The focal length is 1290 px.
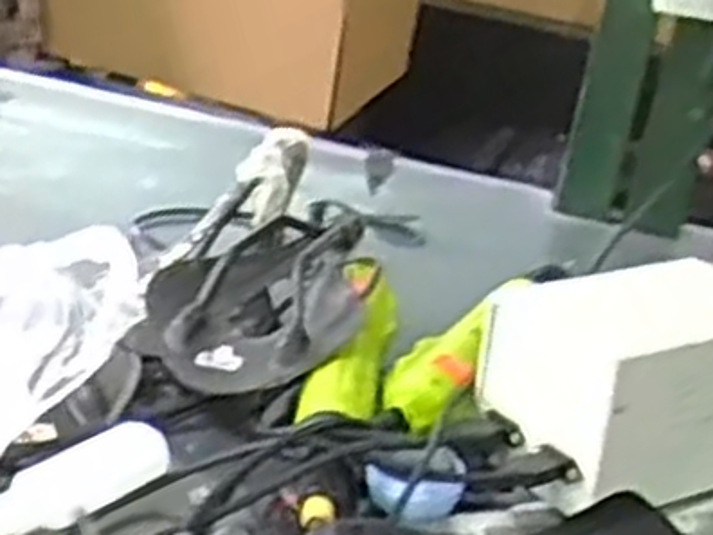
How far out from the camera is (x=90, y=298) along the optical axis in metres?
0.60

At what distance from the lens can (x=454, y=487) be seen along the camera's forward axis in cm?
66.0

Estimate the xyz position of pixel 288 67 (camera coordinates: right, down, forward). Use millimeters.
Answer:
(-118, -347, 2239)

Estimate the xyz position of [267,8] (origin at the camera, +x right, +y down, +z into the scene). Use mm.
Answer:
(-154, -449, 2223)

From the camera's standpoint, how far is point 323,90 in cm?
219.3

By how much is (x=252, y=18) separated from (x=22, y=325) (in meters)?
1.69

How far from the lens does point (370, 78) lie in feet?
7.56

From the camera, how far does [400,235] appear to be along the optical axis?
0.96 metres

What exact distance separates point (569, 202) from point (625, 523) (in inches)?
16.07

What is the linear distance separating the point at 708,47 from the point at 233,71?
4.797 ft

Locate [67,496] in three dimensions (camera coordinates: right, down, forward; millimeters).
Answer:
(-146, 116, 642)

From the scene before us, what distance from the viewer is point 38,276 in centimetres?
61.5

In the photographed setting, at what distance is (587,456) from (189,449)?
0.689 ft

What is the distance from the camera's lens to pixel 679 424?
67.9cm

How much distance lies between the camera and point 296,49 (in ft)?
7.28

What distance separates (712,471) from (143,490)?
295 mm

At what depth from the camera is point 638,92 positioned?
1.01m
